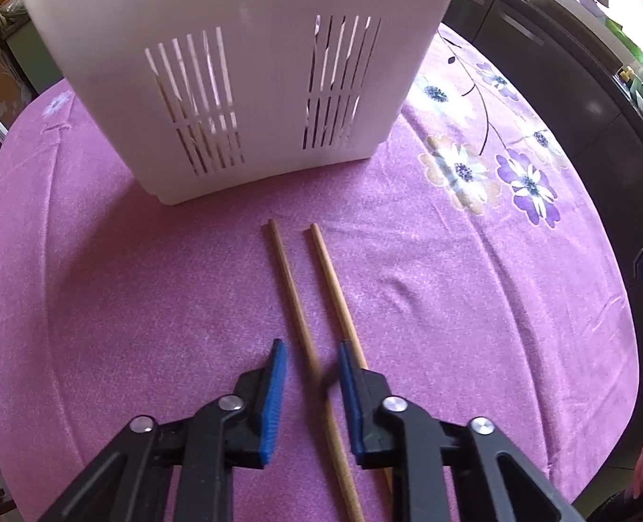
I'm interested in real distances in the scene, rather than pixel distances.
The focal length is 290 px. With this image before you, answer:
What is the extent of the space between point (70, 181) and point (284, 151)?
0.16 metres

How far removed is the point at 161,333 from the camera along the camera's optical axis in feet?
0.40

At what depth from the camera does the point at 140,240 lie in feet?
0.44

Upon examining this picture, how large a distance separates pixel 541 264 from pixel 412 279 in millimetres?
109

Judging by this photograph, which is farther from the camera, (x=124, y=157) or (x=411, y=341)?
(x=411, y=341)

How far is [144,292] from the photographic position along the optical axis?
0.416 ft

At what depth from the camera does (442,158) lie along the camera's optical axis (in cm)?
17.6

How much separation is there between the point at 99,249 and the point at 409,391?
0.19 metres

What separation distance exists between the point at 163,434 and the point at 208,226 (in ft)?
0.35

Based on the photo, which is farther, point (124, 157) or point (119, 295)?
point (119, 295)

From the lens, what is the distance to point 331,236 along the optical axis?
147 millimetres

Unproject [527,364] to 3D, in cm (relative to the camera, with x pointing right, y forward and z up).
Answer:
(12.7, 13.6, -6.1)

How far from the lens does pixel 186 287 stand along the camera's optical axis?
130 mm

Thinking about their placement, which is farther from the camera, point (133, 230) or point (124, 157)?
point (133, 230)

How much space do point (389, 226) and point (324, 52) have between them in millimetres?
96

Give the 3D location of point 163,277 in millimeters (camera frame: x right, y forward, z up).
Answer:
(-79, 130, -8)

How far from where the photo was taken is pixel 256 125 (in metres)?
0.11

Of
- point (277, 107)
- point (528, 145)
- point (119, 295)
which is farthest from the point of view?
point (528, 145)

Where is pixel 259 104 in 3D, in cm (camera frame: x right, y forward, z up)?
(-2.3, 10.0, 6.1)

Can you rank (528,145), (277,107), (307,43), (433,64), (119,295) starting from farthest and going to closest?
1. (433,64)
2. (528,145)
3. (119,295)
4. (277,107)
5. (307,43)

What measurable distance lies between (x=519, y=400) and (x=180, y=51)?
0.746 ft

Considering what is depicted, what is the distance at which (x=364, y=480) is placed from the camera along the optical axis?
10.9 cm

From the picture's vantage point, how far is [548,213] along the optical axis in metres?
0.18
